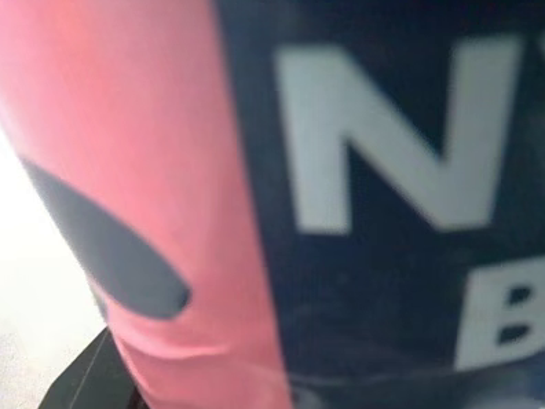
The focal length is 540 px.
the spot at pixel 76,398 depth (from camera): 2.5 in
the spot at pixel 161,121 depth value: 1.8 in
sensor-to-spot at pixel 285,44 distance: 1.5 in
the spot at pixel 278,215 distance to camera: 1.8 in
